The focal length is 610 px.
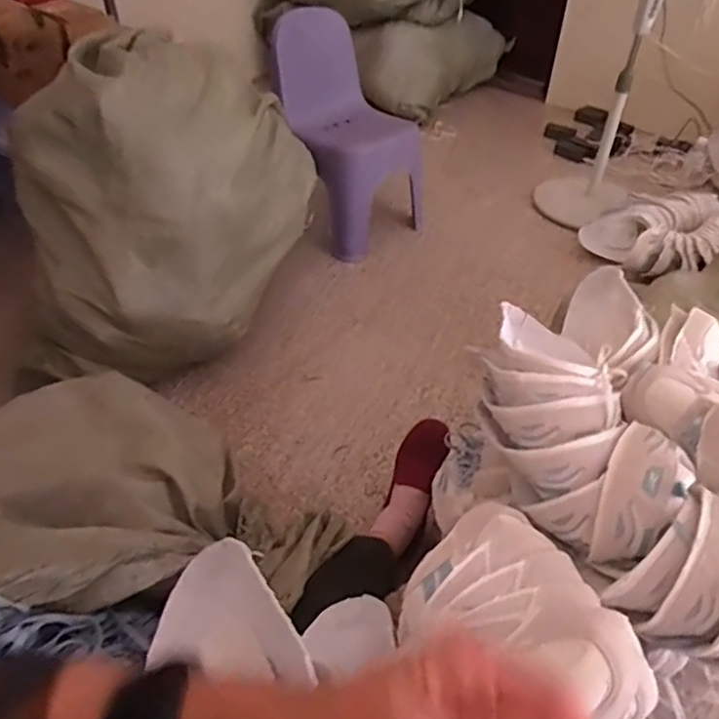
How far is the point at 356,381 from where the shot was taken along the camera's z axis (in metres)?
1.387

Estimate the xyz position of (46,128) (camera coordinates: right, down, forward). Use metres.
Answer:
(-0.546, -0.406, 1.078)

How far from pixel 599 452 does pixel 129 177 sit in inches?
36.71

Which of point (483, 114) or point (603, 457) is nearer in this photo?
point (603, 457)

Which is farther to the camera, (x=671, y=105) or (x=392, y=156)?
(x=671, y=105)

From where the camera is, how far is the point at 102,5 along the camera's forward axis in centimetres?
151.1

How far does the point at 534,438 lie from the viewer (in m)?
0.694

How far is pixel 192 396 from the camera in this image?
133.6 cm

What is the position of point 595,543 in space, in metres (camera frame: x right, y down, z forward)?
(0.253, 0.196, 0.648)

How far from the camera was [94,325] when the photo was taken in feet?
4.166

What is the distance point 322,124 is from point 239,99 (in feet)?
1.397

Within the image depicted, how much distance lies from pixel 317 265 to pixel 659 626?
126.5 cm

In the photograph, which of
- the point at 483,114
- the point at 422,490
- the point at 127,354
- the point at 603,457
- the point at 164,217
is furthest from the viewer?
the point at 483,114

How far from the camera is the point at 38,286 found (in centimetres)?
136.9

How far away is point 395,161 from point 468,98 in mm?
1037

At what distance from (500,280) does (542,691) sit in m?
1.484

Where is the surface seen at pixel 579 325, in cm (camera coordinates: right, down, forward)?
(33.8, -5.3, 91.4)

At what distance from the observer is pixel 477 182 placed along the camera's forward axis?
200.8cm

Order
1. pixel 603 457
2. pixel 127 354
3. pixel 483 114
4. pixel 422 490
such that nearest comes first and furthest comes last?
pixel 603 457, pixel 422 490, pixel 127 354, pixel 483 114

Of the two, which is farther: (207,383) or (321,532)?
(207,383)

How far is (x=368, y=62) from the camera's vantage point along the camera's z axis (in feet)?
7.020

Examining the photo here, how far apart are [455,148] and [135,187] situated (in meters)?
1.365

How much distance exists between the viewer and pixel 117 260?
1234 millimetres
